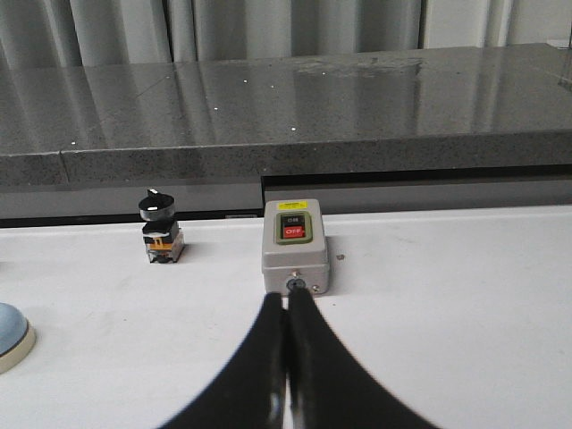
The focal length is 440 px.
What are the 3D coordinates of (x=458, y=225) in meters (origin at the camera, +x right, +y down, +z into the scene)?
(0.196, 0.024, 0.494)

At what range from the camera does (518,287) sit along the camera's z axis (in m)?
0.394

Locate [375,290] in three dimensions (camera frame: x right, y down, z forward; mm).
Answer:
(84, 79, 400)

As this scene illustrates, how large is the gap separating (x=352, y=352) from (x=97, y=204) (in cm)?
36.3

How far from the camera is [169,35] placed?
1051mm

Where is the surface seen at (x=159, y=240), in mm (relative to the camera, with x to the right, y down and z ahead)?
(-125, 37, 446)

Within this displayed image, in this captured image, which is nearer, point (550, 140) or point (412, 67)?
point (550, 140)

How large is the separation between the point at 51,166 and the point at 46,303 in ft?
0.548

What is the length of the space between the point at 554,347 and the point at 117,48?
1.081 meters

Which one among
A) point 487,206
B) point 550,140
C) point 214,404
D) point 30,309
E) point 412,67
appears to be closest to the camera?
point 214,404

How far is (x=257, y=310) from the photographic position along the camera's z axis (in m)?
0.387

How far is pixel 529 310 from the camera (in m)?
0.366

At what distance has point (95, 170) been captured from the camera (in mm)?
504

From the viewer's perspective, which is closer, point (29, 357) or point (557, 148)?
point (29, 357)

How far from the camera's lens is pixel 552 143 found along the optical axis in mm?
474

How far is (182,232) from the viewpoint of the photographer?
1.696 feet

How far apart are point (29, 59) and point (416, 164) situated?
1031mm

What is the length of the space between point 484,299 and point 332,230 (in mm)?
175

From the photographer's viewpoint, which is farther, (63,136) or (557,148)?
(63,136)

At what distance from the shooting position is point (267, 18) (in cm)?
105.5

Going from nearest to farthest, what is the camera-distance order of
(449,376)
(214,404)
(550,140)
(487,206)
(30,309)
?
1. (214,404)
2. (449,376)
3. (30,309)
4. (550,140)
5. (487,206)

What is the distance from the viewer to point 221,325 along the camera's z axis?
0.373 meters

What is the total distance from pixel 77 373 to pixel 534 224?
1.537 feet
